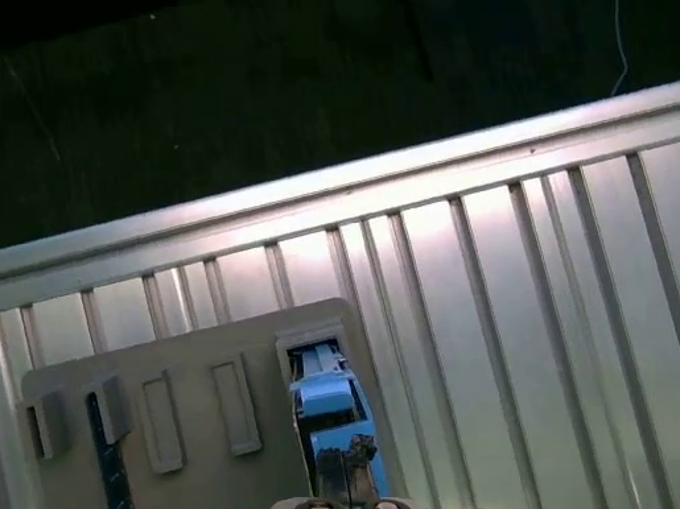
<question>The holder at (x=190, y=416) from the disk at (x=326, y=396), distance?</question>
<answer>160 millimetres</answer>
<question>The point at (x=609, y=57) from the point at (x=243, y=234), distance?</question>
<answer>1169 millimetres</answer>
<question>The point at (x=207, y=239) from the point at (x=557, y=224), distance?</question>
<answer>222 millimetres</answer>
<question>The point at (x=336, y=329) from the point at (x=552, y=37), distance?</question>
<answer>1137 millimetres</answer>
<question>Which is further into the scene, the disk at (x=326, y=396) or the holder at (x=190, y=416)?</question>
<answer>The holder</answer>
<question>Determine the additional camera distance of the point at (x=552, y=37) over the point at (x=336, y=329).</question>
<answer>886 millimetres</answer>
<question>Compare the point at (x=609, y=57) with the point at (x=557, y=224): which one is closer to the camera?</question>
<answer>The point at (x=557, y=224)</answer>
